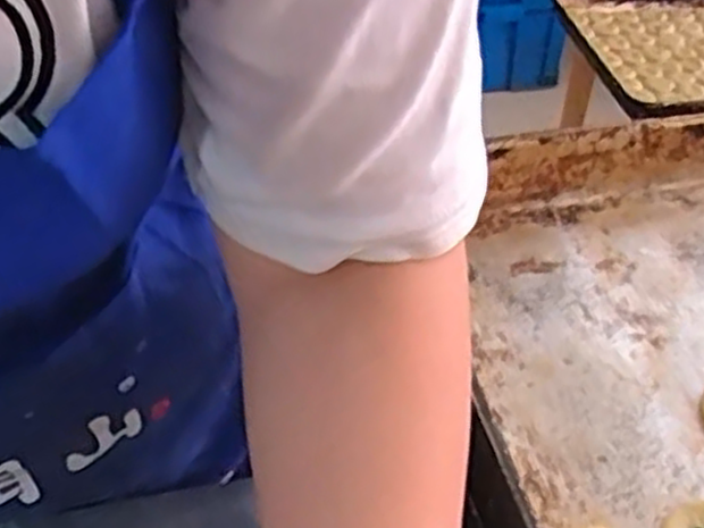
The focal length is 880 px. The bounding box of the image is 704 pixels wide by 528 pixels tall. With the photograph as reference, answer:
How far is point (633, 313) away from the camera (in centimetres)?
47.3

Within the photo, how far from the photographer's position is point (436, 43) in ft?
0.879

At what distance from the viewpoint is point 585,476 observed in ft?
1.313

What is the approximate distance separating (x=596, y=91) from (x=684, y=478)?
55.02 inches

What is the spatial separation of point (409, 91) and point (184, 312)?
0.830ft

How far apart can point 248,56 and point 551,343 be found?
26.5 centimetres

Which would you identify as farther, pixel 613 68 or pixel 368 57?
pixel 613 68

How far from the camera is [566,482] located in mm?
398

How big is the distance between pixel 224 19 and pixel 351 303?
4.03 inches

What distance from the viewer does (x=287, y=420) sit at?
0.310 metres

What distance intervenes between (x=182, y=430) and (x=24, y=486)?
0.099m

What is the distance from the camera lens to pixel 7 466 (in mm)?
463

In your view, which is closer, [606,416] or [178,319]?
[606,416]

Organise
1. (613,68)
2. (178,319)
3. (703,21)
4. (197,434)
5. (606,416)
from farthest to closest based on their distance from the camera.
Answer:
(703,21), (613,68), (197,434), (178,319), (606,416)

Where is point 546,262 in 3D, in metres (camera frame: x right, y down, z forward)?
(0.113, 0.000, 0.500)

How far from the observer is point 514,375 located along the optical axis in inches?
17.43

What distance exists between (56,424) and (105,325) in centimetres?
6.4

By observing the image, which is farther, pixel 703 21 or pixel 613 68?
pixel 703 21

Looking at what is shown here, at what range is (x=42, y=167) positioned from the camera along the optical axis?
0.727 feet

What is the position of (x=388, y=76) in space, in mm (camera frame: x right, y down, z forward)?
(12, -54, 262)

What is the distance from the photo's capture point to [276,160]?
276 millimetres

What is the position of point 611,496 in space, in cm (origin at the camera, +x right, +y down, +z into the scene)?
(12.0, 10.7, 39.2)

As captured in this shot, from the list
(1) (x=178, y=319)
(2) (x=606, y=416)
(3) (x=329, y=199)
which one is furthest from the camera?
(1) (x=178, y=319)
